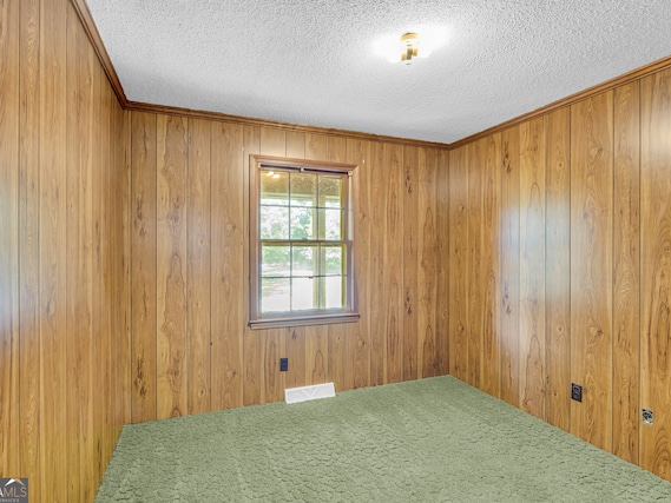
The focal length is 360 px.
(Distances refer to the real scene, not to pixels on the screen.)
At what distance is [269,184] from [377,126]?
1160mm

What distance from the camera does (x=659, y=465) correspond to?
87.1 inches

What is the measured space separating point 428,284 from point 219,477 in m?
2.63

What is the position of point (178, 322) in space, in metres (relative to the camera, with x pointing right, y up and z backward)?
(-1.30, -0.58, -2.92)

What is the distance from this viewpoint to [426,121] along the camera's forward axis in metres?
3.25

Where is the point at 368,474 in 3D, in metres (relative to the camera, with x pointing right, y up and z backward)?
(0.20, -1.37, -2.19)

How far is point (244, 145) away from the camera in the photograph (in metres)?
3.14

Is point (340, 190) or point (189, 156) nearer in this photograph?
point (189, 156)

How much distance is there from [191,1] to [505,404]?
12.2ft

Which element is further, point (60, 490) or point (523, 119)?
point (523, 119)

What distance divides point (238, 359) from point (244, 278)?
713mm

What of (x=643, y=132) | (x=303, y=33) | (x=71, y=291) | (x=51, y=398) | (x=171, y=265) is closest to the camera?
(x=51, y=398)

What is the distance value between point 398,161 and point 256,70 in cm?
187

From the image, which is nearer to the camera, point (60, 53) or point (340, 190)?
point (60, 53)

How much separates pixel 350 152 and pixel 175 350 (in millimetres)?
2404

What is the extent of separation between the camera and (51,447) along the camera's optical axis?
1351mm

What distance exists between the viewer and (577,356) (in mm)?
2690

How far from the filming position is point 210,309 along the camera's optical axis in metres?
3.02

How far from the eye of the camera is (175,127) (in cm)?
292

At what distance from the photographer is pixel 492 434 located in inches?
106

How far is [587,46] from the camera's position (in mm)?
2019

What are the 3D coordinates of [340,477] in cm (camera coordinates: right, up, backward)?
(3, -137, -215)

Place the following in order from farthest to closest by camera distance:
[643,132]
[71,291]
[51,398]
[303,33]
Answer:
[643,132]
[303,33]
[71,291]
[51,398]
